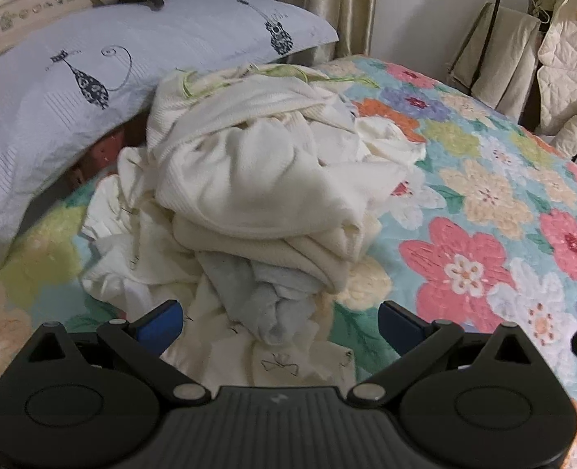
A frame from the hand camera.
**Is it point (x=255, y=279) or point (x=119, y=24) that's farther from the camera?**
point (x=119, y=24)

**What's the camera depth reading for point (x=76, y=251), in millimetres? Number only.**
284

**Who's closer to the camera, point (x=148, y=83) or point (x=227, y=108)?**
point (x=227, y=108)

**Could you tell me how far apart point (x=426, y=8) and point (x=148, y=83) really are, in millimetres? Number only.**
1406

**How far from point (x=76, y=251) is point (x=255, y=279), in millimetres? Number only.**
214

